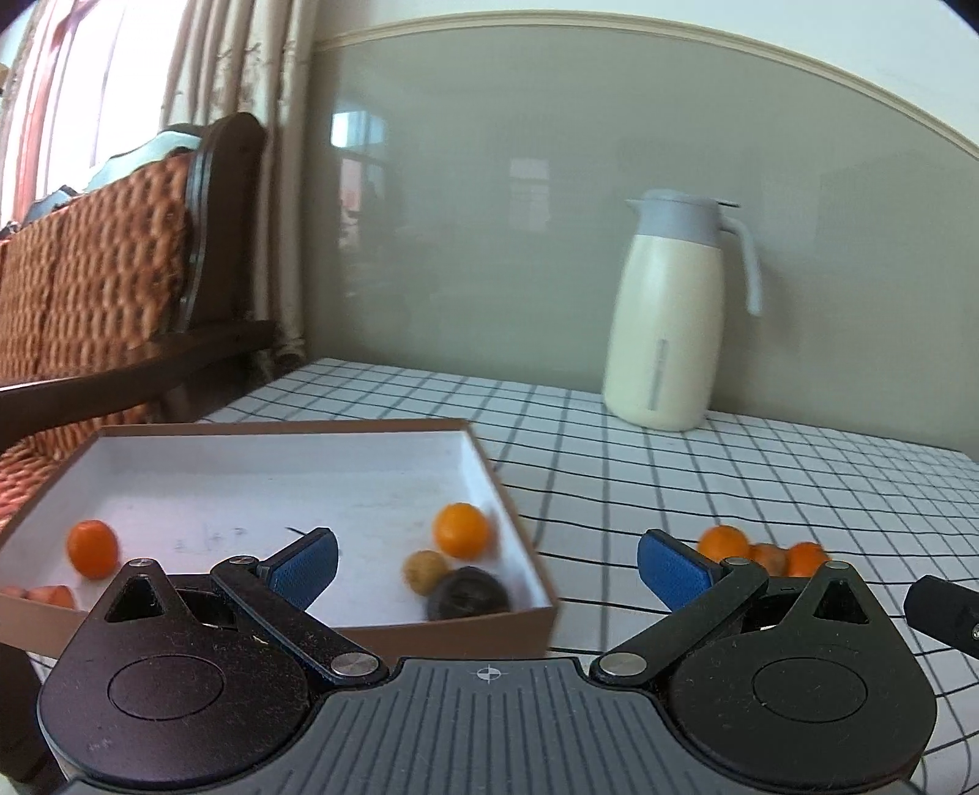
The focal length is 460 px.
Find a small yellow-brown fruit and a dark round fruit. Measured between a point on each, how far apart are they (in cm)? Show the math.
Small yellow-brown fruit: pixel (426, 571), depth ~ 23.3 cm
Dark round fruit: pixel (469, 593), depth ~ 20.6 cm
Difference in the image plane ~ 2.4 cm
Depth difference = 23.3 - 20.6 = 2.7 cm
Straight-line distance = sqrt(difference in the image plane**2 + depth difference**2) = sqrt(2.4**2 + 2.7**2) = 3.6 cm
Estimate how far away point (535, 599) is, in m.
0.21
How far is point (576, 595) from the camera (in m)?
0.25
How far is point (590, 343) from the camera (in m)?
0.62
